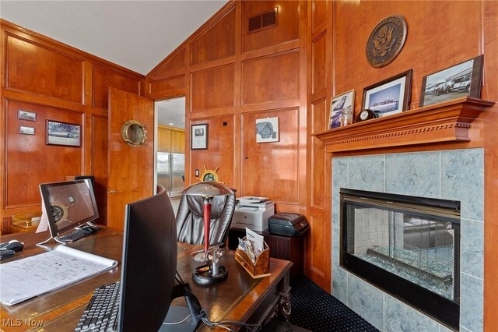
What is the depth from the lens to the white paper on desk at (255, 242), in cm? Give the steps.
Edges: (246, 227), (261, 252)
Actual size across the line of sight ≈ 14.7 cm
Size in pixels = √((261 - 246)² + (252 - 227)²) = 29 px
Focal length ≈ 240 px
Depth = focal length × actual size / size in pixels = 240 × 14.7 / 29 = 121.7 cm
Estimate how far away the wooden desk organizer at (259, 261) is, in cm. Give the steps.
Edges: (241, 239), (269, 275)
Actual size across the line of sight ≈ 22.3 cm
Size in pixels = √((269 - 241)² + (275 - 239)²) = 46 px
Depth = focal length × actual size / size in pixels = 240 × 22.3 / 46 = 116.3 cm
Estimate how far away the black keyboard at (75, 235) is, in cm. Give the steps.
Edges: (57, 241), (95, 225)
Actual size across the line of sight ≈ 30.2 cm
Size in pixels = √((95 - 57)² + (241 - 225)²) = 41 px
Depth = focal length × actual size / size in pixels = 240 × 30.2 / 41 = 176.8 cm
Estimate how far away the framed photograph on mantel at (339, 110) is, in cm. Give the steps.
Edges: (353, 89), (329, 128)
Actual size across the line of sight ≈ 42.5 cm
Size in pixels = √((353 - 329)² + (128 - 89)²) = 46 px
Depth = focal length × actual size / size in pixels = 240 × 42.5 / 46 = 221.7 cm
